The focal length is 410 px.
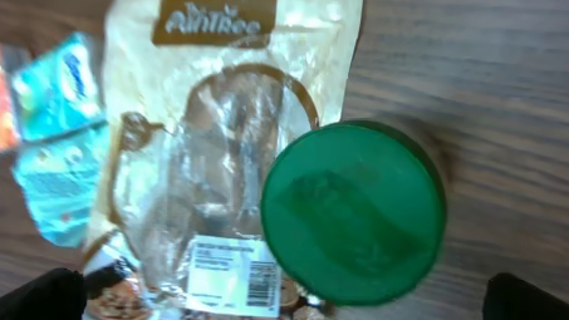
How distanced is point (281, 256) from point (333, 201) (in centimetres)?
3.0

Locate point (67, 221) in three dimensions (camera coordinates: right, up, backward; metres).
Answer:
(-0.140, -0.040, -0.266)

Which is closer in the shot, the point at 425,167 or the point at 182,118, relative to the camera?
the point at 425,167

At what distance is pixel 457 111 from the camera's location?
20.3 cm

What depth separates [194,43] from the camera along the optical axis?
21.9 cm

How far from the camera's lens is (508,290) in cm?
8.8

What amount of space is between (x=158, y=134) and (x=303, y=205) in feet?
0.401

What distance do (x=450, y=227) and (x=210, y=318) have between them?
137mm

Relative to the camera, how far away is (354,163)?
0.137 m

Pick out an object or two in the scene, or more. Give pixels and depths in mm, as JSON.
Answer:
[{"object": "tan pouch", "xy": [233, 107], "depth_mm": 218}, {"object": "green-lidded jar", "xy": [352, 211], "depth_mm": 140}, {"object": "barcode label", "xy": [233, 272], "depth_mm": 223}]

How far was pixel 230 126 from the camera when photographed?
22.0 centimetres

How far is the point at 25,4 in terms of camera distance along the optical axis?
303 millimetres

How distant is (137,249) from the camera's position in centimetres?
23.8

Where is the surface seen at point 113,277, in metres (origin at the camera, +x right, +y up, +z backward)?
(-0.101, -0.070, -0.246)

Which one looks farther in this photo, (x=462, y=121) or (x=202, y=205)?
(x=202, y=205)

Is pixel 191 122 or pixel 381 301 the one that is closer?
pixel 381 301

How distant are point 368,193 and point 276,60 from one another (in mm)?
104

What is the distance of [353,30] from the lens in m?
0.210
